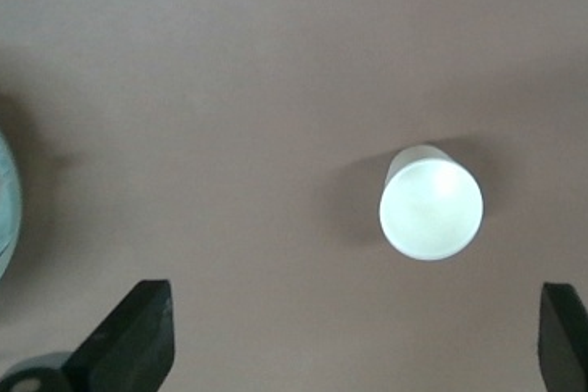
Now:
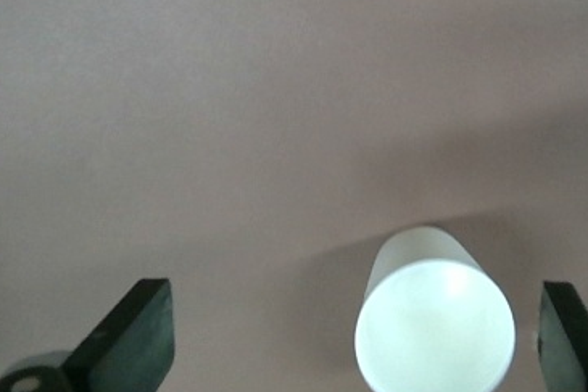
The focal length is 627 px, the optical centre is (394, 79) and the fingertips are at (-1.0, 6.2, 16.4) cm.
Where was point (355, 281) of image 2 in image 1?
[375, 181]
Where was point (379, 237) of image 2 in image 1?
[392, 152]
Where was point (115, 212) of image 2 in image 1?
[208, 133]
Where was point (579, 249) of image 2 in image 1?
[532, 163]
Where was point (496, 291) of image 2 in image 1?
[473, 182]
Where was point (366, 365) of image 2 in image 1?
[386, 228]
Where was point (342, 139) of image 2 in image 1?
[368, 83]
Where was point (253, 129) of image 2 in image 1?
[305, 76]
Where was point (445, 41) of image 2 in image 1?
[442, 15]
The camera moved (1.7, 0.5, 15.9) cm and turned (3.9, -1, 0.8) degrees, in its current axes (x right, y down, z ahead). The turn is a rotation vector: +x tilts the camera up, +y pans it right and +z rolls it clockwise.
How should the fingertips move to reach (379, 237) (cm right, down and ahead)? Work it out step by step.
In image 1: (392, 152)
Lens distortion: small
With the camera's turn undone = (392, 152) rotated by (-3.9, 1, -0.8) degrees = (404, 196)
Parallax in y = 196 - 237 = -41 px
Pixels from centre = 196 - 79 = 117 px
Depth = (focal length * move down - pixels from centre * move ahead) / parallax = (627 * 0.5 - 117 * 15.9) / (-41) = (313.5 - 1860.3) / (-41) = -1546.8 / (-41) = 37.7 cm
Right of the camera = (x - centre x) * depth / focal length = (379 - 394) * 37.7 / 627 = -0.9 cm
Down from the camera = (y - centre y) * depth / focal length = (237 - 79) * 37.7 / 627 = 9.5 cm
Offset = (right, down, depth) - fingertips = (-0.9, 9.5, 37.7) - (-1.0, 6.2, 16.4) = (0.1, 3.3, 21.3) cm
Between the fingers? no
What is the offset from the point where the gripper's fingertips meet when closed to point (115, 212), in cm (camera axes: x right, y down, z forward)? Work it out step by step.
In image 1: (208, 133)
Lens distortion: small
With the camera's turn undone = (208, 133) rotated by (-3.9, 1, -0.8) degrees = (219, 178)
Parallax in x = 219 - 115 = 104 px
Pixels from centre = 219 - 394 = -175 px
Depth = (focal length * move right - pixels from centre * move ahead) / parallax = (627 * 1.7 - (-175) * 15.9) / 104 = (1065.9 - (-2782.5)) / 104 = 3848.4 / 104 = 37.0 cm
Right of the camera: about -16.7 cm
Down from the camera: about 7.9 cm
Offset = (right, down, depth) - fingertips = (-16.7, 7.9, 37.0) - (-1.0, 6.2, 16.4) = (-15.7, 1.7, 20.6) cm
Between the fingers? no
